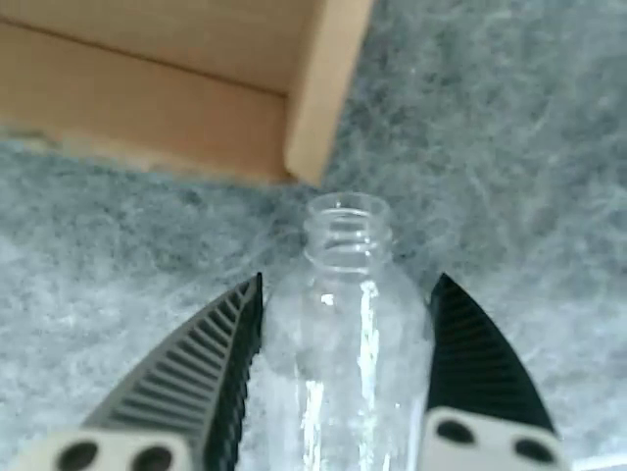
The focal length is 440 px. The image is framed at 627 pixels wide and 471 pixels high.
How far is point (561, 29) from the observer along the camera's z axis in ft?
0.325

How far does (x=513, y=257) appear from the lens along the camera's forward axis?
0.127 metres

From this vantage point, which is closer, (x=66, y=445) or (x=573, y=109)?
(x=66, y=445)

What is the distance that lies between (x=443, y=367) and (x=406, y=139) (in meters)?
0.056

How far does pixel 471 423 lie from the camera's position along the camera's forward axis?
0.074 meters

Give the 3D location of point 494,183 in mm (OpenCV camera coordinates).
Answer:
(48, -15, 118)

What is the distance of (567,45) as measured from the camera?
101 millimetres

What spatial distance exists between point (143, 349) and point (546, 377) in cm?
13.5

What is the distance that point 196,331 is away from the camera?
99mm

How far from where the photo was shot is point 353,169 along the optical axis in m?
0.116

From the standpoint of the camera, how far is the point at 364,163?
0.116m

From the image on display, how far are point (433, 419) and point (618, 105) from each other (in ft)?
0.288

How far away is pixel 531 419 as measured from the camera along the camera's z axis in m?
0.077

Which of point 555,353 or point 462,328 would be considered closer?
point 462,328

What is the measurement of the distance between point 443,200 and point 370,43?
0.045 meters

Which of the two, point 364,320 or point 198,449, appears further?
point 364,320

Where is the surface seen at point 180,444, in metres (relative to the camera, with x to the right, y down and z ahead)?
(-0.022, 0.034, 0.074)
